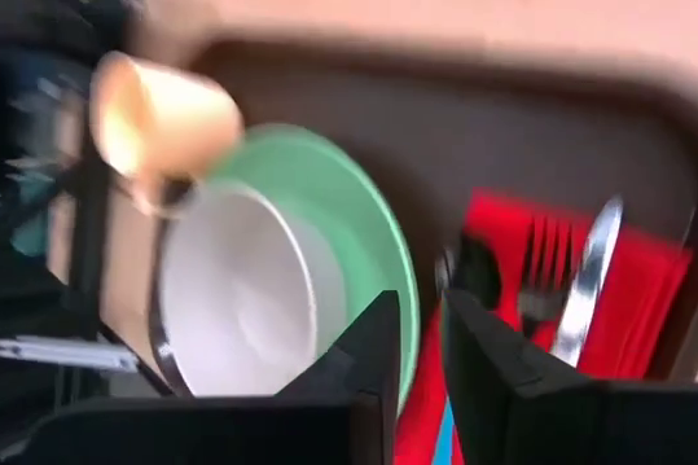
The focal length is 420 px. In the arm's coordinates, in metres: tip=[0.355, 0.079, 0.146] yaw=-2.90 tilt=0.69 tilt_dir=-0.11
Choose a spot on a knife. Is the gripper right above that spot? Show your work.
Knife: at (592, 279)
Going straight down, the gripper lands at: (564, 240)
Offset right in the image ≈ 0.015 m
Offset up in the image ≈ -0.017 m
Image right, in the arm's axes = (cos(yaw), sin(yaw)) = (cos(-2.90), sin(-2.90)) = (-0.971, -0.239)
Image up, in the arm's axes = (-sin(yaw), cos(yaw)) = (0.239, -0.971)
Move = offset right · image right + offset up · image up = 0.015 · (-0.971, -0.239) + (-0.017) · (0.239, -0.971) = (-0.019, 0.013) m
Goal = tip + move = (0.355, 0.079) + (-0.019, 0.013) = (0.336, 0.092) m
Length of the move = √((-0.019)² + 0.013²) = 0.023 m
Lined up (within 0.02 m)? 0.023 ≥ 0.02, so no
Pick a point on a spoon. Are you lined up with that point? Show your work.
Spoon: at (473, 275)
Going straight down, the gripper lands at: (564, 240)
Offset right in the image ≈ -0.045 m
Offset up in the image ≈ -0.023 m
Image right, in the arm's axes = (cos(yaw), sin(yaw)) = (cos(-2.90), sin(-2.90)) = (-0.971, -0.239)
Image up, in the arm's axes = (-sin(yaw), cos(yaw)) = (0.239, -0.971)
Move = offset right · image right + offset up · image up = -0.045 · (-0.971, -0.239) + (-0.023) · (0.239, -0.971) = (0.038, 0.033) m
Goal = tip + move = (0.355, 0.079) + (0.038, 0.033) = (0.393, 0.112) m
Length of the move = √(0.038² + 0.033²) = 0.050 m
Lined up (within 0.02 m)? 0.050 ≥ 0.02, so no
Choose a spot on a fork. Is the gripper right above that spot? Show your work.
Fork: at (544, 259)
Going straight down, the gripper lands at: (564, 240)
Offset right in the image ≈ -0.009 m
Offset up in the image ≈ -0.011 m
Image right, in the arm's axes = (cos(yaw), sin(yaw)) = (cos(-2.90), sin(-2.90)) = (-0.971, -0.239)
Image up, in the arm's axes = (-sin(yaw), cos(yaw)) = (0.239, -0.971)
Move = offset right · image right + offset up · image up = -0.009 · (-0.971, -0.239) + (-0.011) · (0.239, -0.971) = (0.006, 0.013) m
Goal = tip + move = (0.355, 0.079) + (0.006, 0.013) = (0.361, 0.092) m
Length of the move = √(0.006² + 0.013²) = 0.014 m
Lined up (within 0.02 m)? 0.014 < 0.02, so yes
